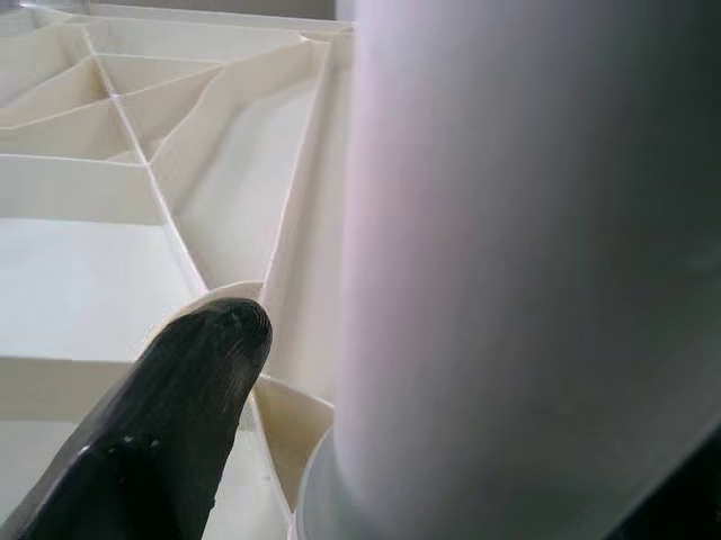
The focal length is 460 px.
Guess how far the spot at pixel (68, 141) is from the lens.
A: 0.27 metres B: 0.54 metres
A
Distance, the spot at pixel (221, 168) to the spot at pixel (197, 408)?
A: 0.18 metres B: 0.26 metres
B
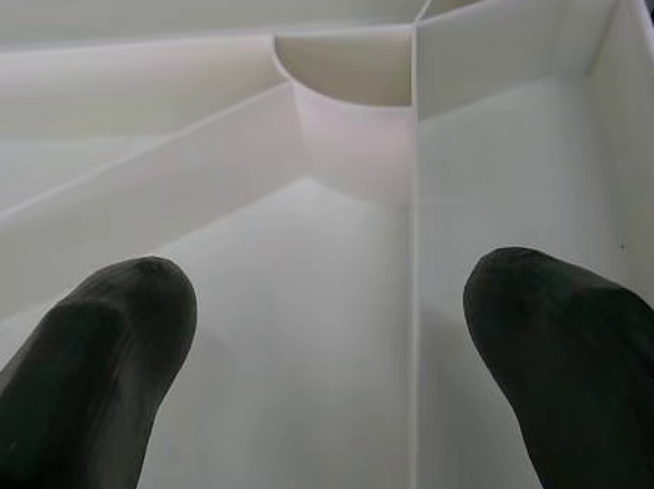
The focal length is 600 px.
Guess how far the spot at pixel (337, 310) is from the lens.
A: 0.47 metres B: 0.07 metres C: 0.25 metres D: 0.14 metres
D
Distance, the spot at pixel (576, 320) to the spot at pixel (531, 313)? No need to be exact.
0.01 metres
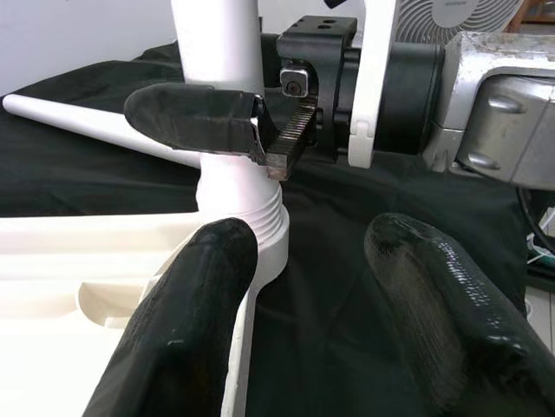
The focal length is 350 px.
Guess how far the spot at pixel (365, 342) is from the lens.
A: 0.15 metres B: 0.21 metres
B
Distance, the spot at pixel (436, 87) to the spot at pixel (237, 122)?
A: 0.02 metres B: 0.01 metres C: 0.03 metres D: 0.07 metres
D
